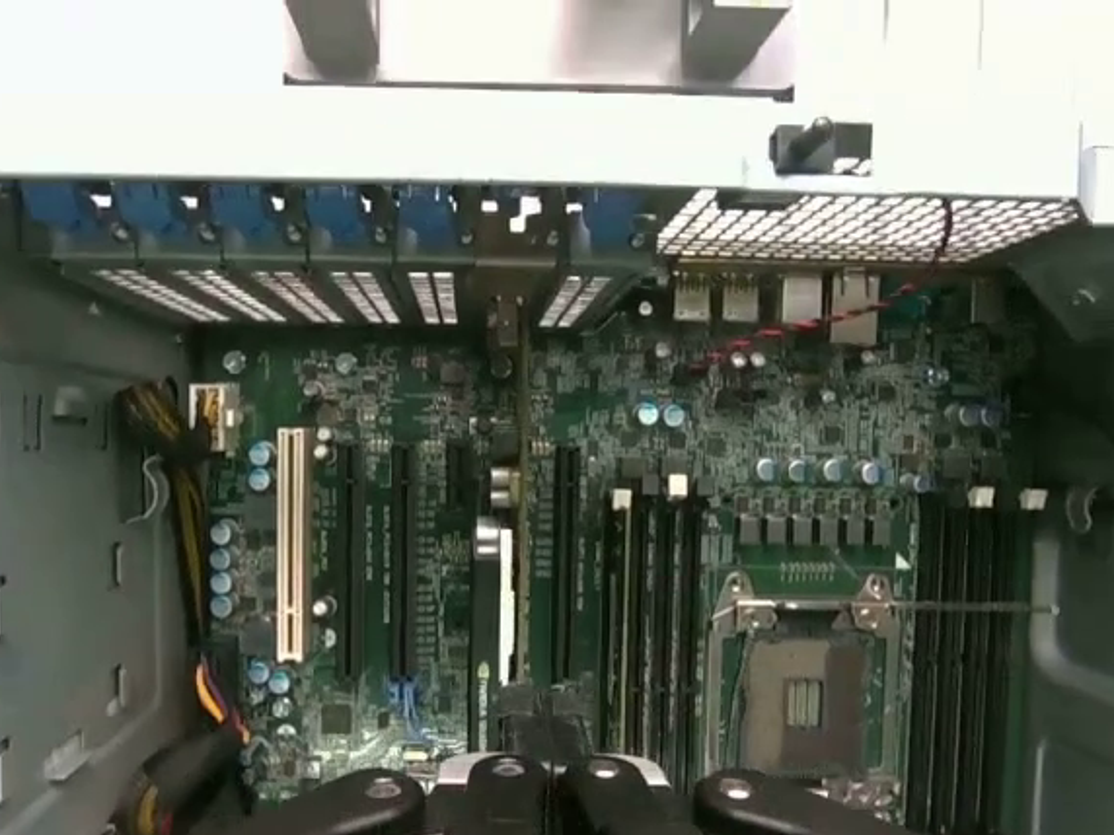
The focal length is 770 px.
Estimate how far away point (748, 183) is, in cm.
14.3
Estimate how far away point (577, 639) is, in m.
0.295
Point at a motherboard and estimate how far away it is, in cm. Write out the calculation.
Position in the image: (649, 516)
Edges: (211, 537), (920, 555)
Size in pixels = √((920 - 211)² + (555 - 537)²) = 709 px
True size ≈ 27.3 cm
Distance = focal length × true size / size in pixels = 770 × 27.3 / 709 = 29.6 cm
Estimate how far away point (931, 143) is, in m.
0.143
